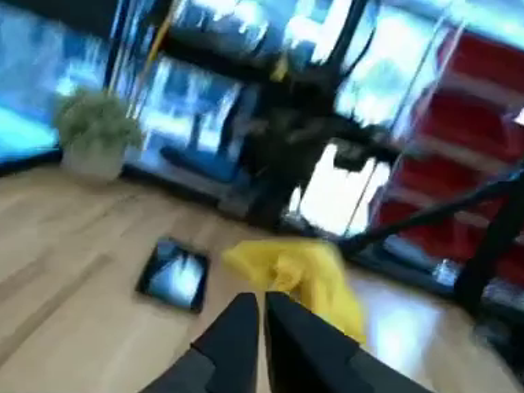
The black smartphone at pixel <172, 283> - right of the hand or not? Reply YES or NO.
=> NO.
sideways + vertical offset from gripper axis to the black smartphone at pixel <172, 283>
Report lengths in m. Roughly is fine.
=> Left: 0.06 m and down: 0.17 m.
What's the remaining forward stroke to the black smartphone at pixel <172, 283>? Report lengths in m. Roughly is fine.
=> 0.38 m.
